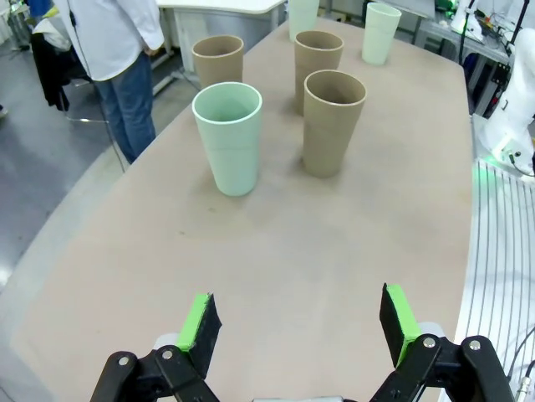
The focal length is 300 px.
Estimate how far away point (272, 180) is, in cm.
49.8
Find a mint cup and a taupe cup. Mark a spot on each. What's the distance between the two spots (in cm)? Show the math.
Mint cup: pixel (227, 108), depth ≈ 41.6 cm
Taupe cup: pixel (323, 133), depth ≈ 41.7 cm
Offset across the image ≈ 14.1 cm
Depth offset = 41.7 − 41.6 = 0.1 cm
Straight-line distance = √(offset across the image² + depth offset²) = √(14.1² + 0.1²) = 14.1 cm
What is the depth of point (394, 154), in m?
0.537
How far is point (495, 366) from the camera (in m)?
0.066
